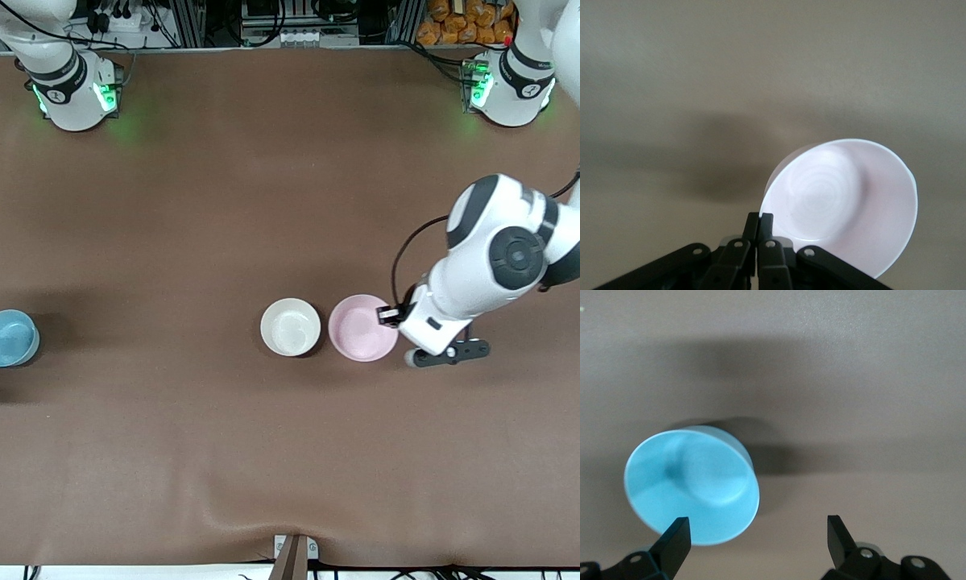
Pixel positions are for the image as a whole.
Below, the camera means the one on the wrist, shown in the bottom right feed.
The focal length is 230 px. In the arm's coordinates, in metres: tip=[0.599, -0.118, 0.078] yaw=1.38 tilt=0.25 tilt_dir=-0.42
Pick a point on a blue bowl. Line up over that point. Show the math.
Blue bowl: pixel (691, 493)
Where the gripper would land: (768, 464)
Gap right in the image ≈ -0.086 m
Gap up in the image ≈ -0.038 m
Image right, in the arm's axes = (cos(yaw), sin(yaw)) = (cos(1.38), sin(1.38)) = (0.190, 0.982)
Image up, in the arm's axes = (-sin(yaw), cos(yaw)) = (-0.982, 0.190)
Move = gap right × image right + gap up × image up = -0.086 × (0.190, 0.982) + (-0.038) × (-0.982, 0.190) = (0.021, -0.092) m
Target = tip + move = (0.599, -0.118) + (0.021, -0.092) = (0.620, -0.210) m
Length of the move = √(0.021² + (-0.092)²) = 0.094 m
Lined up to begin with (within 0.02 m)? 0.094 ≥ 0.02, so no
